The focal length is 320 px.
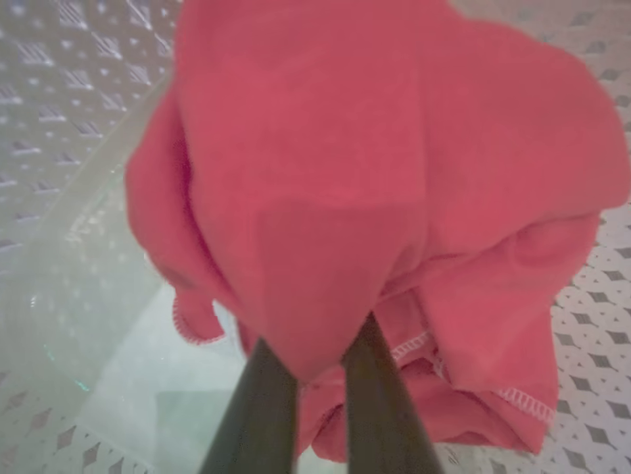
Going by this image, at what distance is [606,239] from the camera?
136mm

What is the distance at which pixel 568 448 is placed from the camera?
127 mm

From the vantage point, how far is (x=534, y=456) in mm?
133

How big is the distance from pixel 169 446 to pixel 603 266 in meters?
0.224

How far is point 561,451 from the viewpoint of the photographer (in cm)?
12.8

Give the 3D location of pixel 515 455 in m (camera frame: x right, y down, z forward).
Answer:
(0.089, 0.098, 0.138)

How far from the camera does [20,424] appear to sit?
5.20 inches

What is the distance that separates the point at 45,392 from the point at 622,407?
24.0cm

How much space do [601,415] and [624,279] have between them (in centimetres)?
5.8

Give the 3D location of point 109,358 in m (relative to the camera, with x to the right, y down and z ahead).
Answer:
(-0.094, 0.055, 0.151)

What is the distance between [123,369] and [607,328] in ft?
0.723

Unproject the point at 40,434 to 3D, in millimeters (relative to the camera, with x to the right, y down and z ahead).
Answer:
(-117, 84, 138)

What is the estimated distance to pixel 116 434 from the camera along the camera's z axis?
15.6 centimetres

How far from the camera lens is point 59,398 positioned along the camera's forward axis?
5.66 inches

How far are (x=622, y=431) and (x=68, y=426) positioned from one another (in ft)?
0.764

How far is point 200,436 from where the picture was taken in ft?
0.549

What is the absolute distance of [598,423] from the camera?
0.406ft
